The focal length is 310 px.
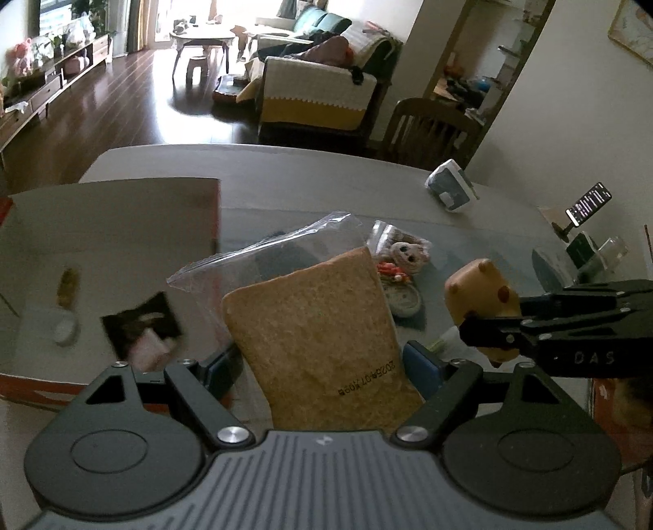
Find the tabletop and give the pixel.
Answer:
(286, 171)

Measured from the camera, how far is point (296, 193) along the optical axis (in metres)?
0.477

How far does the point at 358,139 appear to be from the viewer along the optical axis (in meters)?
2.008

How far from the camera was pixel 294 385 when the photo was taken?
12.8 cm

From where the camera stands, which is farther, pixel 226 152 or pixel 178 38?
pixel 178 38

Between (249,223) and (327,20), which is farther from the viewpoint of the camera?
(327,20)

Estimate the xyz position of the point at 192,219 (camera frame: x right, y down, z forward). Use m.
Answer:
(-0.151, -0.060, 0.324)

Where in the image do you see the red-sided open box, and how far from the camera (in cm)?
(123, 253), 32.4 cm

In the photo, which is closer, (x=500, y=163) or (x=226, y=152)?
(x=226, y=152)

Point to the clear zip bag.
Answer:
(261, 261)

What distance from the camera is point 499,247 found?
21.78 inches

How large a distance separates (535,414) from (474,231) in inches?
22.54

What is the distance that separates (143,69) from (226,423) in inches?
154.88

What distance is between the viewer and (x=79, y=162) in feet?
4.620

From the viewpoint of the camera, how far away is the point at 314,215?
0.456 meters

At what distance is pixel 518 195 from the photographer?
97.4cm

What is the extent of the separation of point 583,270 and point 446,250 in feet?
1.428

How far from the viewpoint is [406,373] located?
0.134 meters

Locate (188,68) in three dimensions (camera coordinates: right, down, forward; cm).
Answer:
(-139.0, -209.5, 239.8)

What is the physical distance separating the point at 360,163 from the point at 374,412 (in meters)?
0.545
